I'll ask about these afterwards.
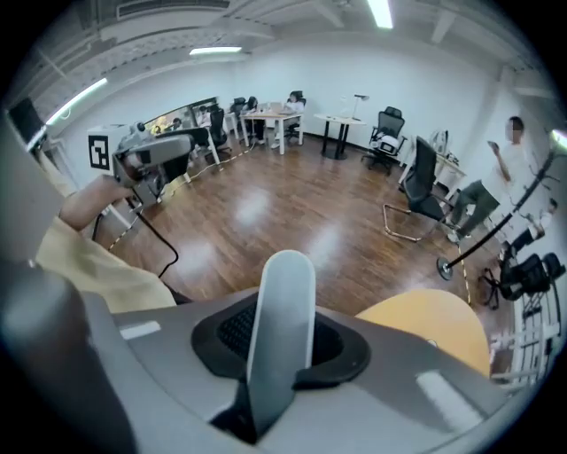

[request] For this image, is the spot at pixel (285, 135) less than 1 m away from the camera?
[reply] No.
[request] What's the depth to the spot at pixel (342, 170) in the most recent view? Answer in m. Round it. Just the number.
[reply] 2.0
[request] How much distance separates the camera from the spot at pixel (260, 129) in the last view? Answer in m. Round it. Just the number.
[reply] 2.8
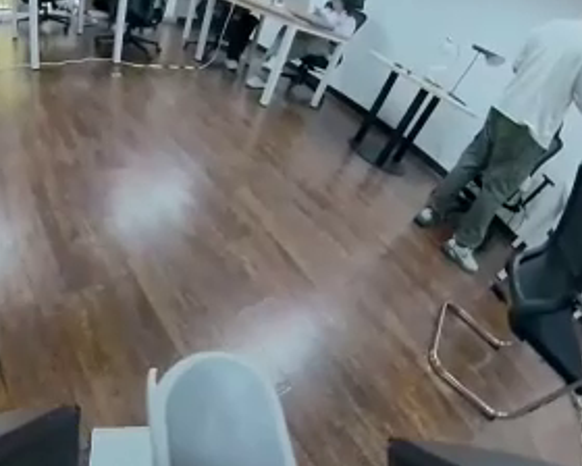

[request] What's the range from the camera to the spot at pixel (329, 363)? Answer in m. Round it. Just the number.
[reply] 1.1
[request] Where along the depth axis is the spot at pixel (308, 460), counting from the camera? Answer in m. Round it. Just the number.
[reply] 0.8
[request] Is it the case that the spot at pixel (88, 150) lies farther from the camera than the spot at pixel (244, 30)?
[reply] No.
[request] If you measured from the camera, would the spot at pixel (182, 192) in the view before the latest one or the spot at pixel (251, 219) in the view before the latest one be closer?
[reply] spot at pixel (251, 219) in the view before the latest one
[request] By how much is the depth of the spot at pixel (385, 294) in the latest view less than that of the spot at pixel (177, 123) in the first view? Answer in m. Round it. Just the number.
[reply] 0.4
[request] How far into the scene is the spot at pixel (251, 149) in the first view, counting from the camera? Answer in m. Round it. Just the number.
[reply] 2.8
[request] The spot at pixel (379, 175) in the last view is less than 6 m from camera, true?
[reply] Yes.
